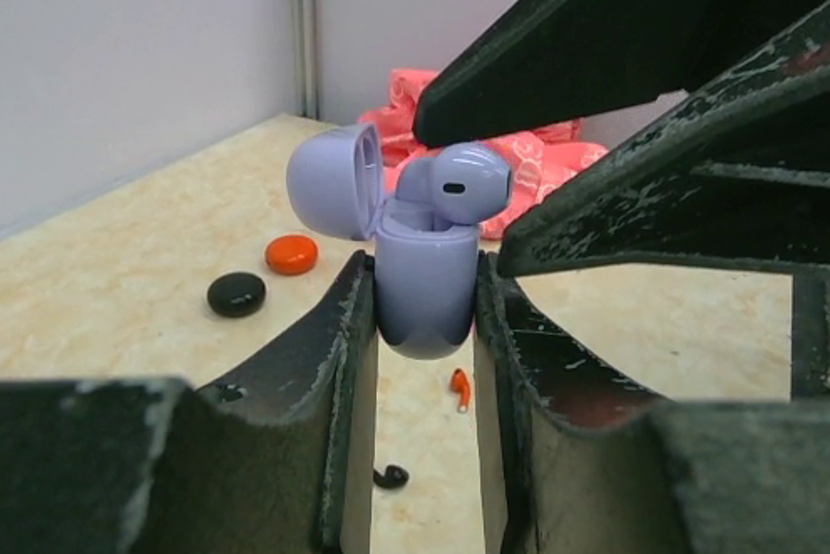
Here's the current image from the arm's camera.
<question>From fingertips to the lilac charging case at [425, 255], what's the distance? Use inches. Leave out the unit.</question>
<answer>1.3</answer>
